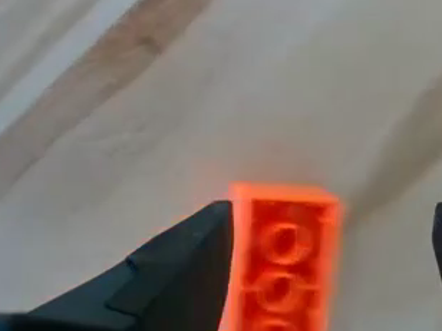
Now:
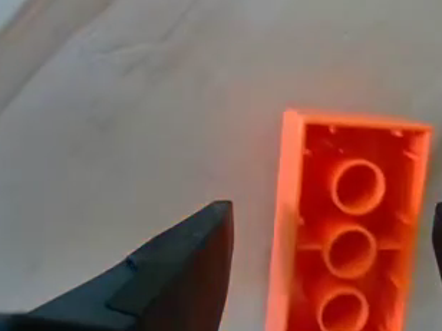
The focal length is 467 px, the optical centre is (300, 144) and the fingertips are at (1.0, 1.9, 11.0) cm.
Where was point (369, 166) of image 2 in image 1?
[294, 229]
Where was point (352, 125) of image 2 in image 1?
[280, 201]
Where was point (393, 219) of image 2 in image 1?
[314, 267]
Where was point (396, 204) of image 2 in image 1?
[315, 256]
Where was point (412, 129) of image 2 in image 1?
[324, 202]
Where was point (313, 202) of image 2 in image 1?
[253, 256]
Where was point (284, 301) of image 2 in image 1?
out of view
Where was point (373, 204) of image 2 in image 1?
[298, 256]
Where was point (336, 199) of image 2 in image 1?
[270, 254]
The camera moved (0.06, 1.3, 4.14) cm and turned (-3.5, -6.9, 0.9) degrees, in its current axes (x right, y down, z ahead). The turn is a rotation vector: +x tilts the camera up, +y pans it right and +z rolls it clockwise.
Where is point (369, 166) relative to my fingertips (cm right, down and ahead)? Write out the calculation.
In image 1: (294, 229)
Lens distortion: small
Corrected for the turn = (294, 229) rotated by (3.5, 6.9, -0.9) degrees = (351, 200)
Shift in y = 200 − 166 = 34 px
Pixels from centre = 200 − 144 = 56 px
Depth = (focal length × move down − pixels from centre × move ahead) ÷ shift = (467 × 1.3 − 56 × 4.14) ÷ 34 = (607.1 − 231.84) ÷ 34 = 375.26 ÷ 34 = 11.0 cm
Right of the camera = (x − centre x) × depth ÷ focal length = (369 − 300) × 11.0 ÷ 467 = 1.6 cm
Down from the camera = (y − centre y) × depth ÷ focal length = (166 − 144) × 11.0 ÷ 467 = 0.5 cm
Offset = (right, down, depth) − fingertips = (1.6, 0.5, 11.0) − (1.0, 1.9, 11.0) = (0.6, -1.4, 0.0) cm
Would the fingertips close on that exact spot? maybe
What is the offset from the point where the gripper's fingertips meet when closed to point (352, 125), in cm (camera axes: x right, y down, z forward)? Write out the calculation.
In image 1: (280, 201)
Lens distortion: small
Corrected for the turn = (280, 201) rotated by (3.5, 6.9, -0.9) degrees = (337, 172)
Shift in y = 172 − 125 = 47 px
Pixels from centre = 172 − 144 = 28 px
Depth = (focal length × move down − pixels from centre × move ahead) ÷ shift = (467 × 1.3 − 28 × 4.14) ÷ 47 = (607.1 − 115.92) ÷ 47 = 491.18 ÷ 47 = 10.5 cm
Right of the camera = (x − centre x) × depth ÷ focal length = (352 − 300) × 10.5 ÷ 467 = 1.2 cm
Down from the camera = (y − centre y) × depth ÷ focal length = (125 − 144) × 10.5 ÷ 467 = -0.4 cm
Offset = (right, down, depth) − fingertips = (1.2, -0.4, 10.5) − (1.0, 1.9, 11.0) = (0.2, -2.3, -0.5) cm
Would the fingertips close on that exact spot? no
